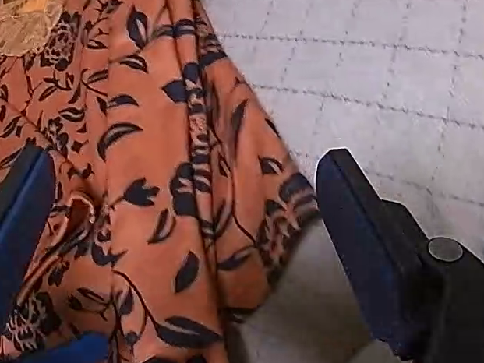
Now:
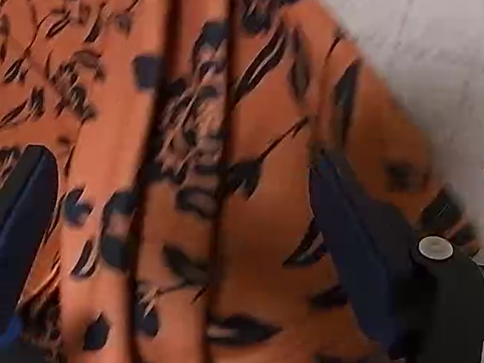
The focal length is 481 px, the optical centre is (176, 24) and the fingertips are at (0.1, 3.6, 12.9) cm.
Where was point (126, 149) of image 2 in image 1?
[102, 186]
